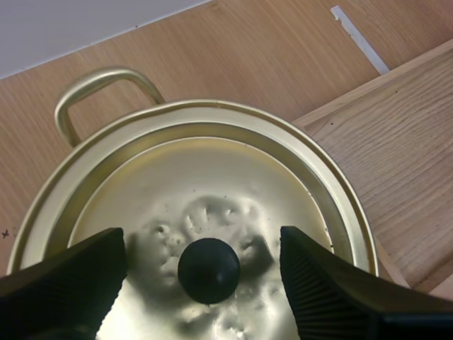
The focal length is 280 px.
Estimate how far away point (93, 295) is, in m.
0.091
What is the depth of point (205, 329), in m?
0.121
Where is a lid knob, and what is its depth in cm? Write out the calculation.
Pixel: (209, 269)
Opposite edges: (209, 238), (209, 304)
Size in pixels = 304 - 238 = 66 px
Physical size ~ 2.7 cm
Depth = focal length * physical size / size in pixels = 280 * 2.7 / 66 = 11.5 cm
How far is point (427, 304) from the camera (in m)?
0.053
